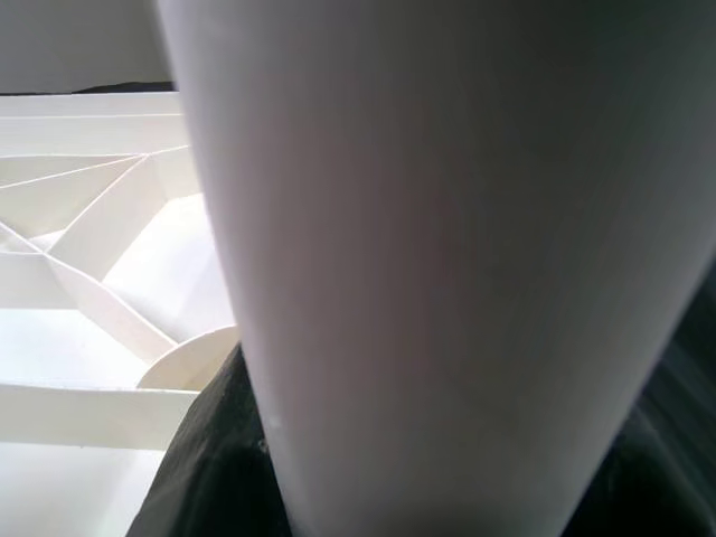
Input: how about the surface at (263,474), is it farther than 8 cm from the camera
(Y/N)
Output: N
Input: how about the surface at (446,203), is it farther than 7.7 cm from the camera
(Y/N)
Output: N
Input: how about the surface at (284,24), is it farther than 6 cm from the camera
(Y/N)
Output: N
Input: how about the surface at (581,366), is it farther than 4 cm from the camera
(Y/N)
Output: Y
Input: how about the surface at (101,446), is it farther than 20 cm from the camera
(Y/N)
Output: N
